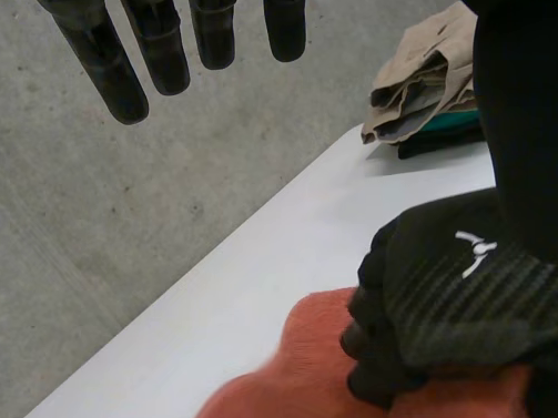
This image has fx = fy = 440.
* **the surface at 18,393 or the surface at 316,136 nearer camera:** surface at 18,393
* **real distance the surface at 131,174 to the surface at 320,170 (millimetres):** 344
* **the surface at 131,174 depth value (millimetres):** 687
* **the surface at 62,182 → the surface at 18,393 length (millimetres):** 286
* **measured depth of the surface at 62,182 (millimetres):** 626
